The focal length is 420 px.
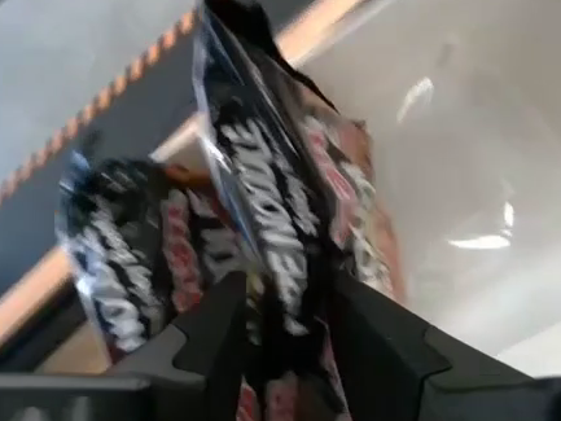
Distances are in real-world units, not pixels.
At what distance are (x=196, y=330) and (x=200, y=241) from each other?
0.144 feet

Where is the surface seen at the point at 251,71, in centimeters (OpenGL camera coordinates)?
(-0.6, 3.0, -9.2)

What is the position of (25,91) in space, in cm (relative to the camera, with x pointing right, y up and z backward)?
(-80.5, 37.6, -127.2)

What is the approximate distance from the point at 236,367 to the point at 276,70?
0.066 metres

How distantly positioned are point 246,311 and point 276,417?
1.01 inches

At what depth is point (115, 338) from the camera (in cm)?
9.9

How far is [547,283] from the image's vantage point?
18.6 centimetres

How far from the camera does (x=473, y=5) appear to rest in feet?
0.539

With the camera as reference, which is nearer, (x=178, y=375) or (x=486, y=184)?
(x=178, y=375)

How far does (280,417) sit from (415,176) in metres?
0.136

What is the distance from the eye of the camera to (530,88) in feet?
0.626

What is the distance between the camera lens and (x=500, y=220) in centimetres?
19.1

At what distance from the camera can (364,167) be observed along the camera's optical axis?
0.443 feet

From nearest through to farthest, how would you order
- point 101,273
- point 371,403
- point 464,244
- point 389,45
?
point 371,403 → point 101,273 → point 389,45 → point 464,244

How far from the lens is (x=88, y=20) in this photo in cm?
126.2

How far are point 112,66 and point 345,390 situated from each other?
1335 mm

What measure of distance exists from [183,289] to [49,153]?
1.294 m

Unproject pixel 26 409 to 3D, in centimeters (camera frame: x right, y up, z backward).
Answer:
(-2.2, -1.7, -3.4)

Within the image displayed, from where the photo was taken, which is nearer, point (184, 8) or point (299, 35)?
point (299, 35)

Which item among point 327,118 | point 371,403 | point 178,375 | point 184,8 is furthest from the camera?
point 184,8

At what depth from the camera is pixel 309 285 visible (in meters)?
0.092

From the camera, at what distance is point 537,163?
19.1 centimetres

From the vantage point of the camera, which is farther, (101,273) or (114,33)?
(114,33)
